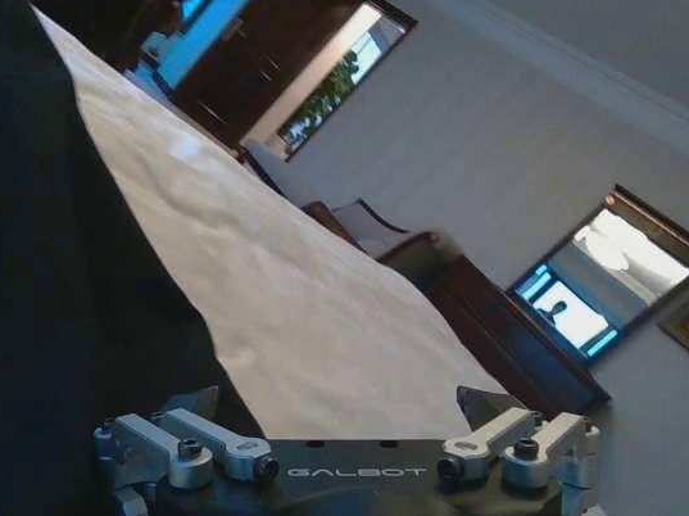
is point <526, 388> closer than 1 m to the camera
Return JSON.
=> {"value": false}
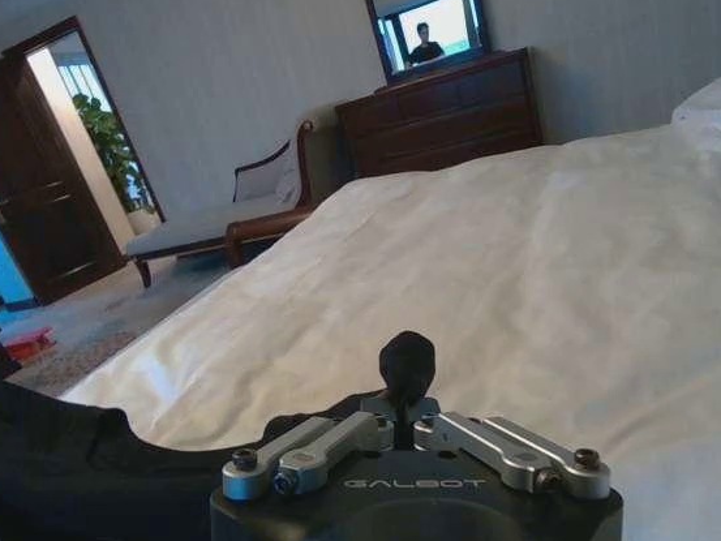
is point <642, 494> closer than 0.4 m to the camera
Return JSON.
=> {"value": true}
